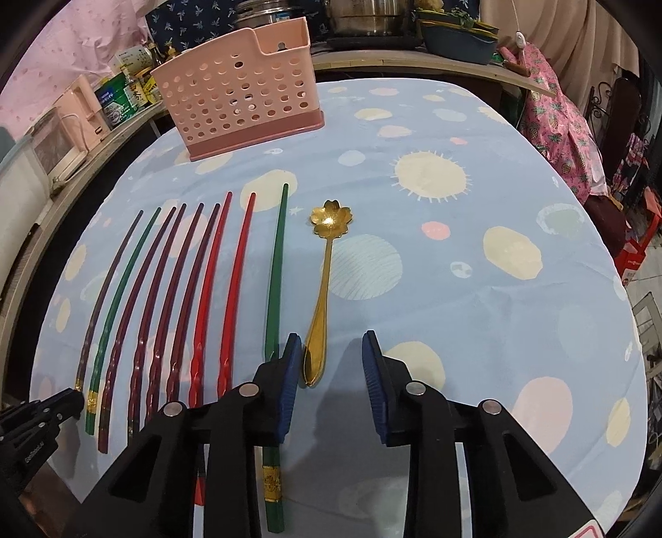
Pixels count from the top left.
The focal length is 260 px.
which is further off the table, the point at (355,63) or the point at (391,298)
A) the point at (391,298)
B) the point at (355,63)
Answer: B)
